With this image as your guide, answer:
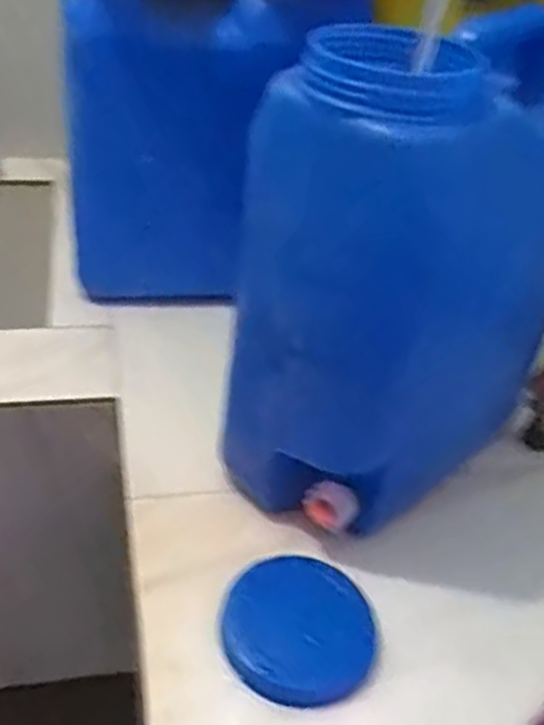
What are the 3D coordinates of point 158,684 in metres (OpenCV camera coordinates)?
(-0.084, 0.234, 0.578)

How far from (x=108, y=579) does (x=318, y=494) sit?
459 millimetres

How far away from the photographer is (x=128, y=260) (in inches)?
35.86

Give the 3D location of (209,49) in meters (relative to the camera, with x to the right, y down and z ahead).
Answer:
(-0.066, -0.333, 0.803)

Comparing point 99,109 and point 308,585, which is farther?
point 99,109

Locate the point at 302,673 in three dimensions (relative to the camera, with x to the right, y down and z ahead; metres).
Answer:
(0.021, 0.230, 0.598)

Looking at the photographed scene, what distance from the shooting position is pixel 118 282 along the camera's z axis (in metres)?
0.926

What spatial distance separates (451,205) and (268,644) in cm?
35.6

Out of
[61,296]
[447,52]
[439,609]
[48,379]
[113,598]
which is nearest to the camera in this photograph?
[447,52]

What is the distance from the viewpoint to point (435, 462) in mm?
698

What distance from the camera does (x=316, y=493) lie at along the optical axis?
26.09 inches

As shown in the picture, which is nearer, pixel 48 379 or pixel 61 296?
pixel 48 379

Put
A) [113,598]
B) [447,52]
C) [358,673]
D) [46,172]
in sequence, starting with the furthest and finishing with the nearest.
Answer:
[46,172] > [113,598] > [358,673] > [447,52]

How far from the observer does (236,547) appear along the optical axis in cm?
68.0

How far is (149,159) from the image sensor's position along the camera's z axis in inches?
33.81

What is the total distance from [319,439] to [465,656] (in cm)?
19.8

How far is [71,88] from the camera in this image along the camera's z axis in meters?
0.825

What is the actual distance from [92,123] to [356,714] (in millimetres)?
635

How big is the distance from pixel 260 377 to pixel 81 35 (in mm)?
437

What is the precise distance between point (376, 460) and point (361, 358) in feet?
0.273

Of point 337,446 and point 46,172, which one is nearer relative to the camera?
point 337,446

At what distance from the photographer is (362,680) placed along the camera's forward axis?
0.600m

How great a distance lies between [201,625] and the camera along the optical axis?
614 mm
